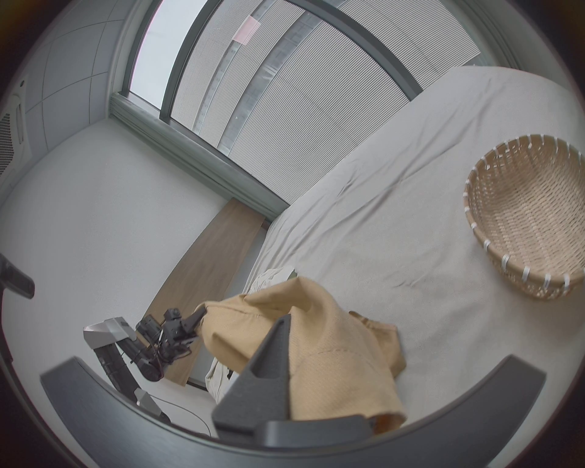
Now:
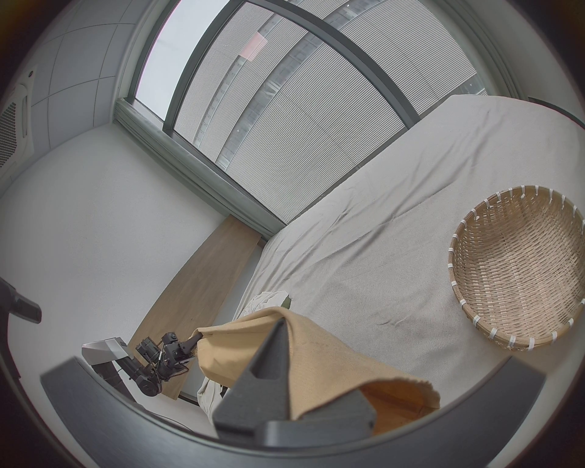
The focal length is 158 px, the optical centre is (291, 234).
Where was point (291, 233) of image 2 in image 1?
[295, 211]
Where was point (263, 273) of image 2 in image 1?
[268, 252]
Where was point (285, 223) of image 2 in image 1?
[289, 203]
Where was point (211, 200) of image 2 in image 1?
[212, 184]
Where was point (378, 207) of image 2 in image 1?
[384, 173]
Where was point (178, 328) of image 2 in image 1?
[184, 311]
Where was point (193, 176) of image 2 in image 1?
[193, 161]
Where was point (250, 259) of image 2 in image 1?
[255, 241]
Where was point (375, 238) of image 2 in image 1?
[382, 202]
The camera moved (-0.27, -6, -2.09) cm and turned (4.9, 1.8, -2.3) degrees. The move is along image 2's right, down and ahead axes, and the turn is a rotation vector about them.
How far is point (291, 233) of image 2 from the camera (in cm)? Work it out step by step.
Same point in image 1: (295, 211)
Lens distortion: small
Corrected for the turn = (295, 211) rotated by (-4.9, -1.8, 2.3) degrees = (291, 225)
Parallax in y = 225 - 233 = -8 px, too small to triangulate
Depth by eye ≈ 119.1 cm
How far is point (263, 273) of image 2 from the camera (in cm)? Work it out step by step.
Same point in image 1: (268, 252)
Lens distortion: small
Corrected for the turn = (268, 252) rotated by (-4.9, -1.8, 2.3) degrees = (262, 265)
Parallax in y = 265 - 273 = -8 px, too small to triangulate
Depth by eye ≈ 108.2 cm
